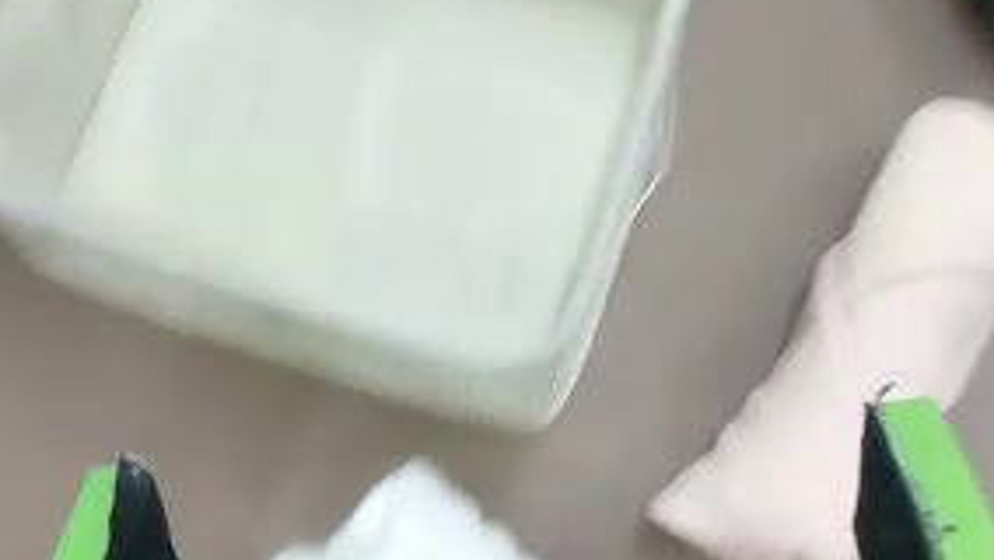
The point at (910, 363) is 7.7 cm above the tabletop.
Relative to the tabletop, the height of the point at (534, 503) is 0.0 cm.
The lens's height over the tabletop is 57.8 cm.
